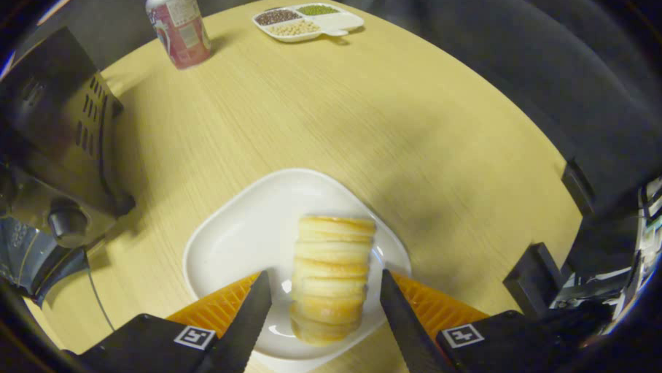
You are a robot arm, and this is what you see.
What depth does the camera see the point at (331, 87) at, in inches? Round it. roughly 9 inches
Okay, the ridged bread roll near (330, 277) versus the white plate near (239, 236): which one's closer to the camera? the ridged bread roll
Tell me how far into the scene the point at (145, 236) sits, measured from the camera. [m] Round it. roughly 0.16 meters
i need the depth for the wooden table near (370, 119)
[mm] roughly 213 millimeters
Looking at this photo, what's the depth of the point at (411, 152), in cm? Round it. roughly 20 centimeters
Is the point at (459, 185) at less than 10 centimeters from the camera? no
